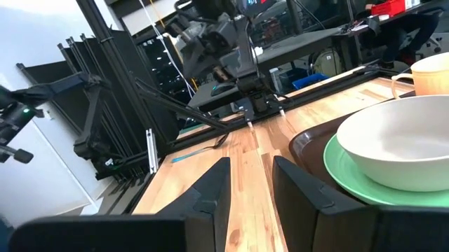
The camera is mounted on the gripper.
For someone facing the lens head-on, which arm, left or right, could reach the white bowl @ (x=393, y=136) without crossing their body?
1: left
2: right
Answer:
1: left
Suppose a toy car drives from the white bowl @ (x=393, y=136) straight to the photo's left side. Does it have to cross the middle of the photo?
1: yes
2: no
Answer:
1: yes
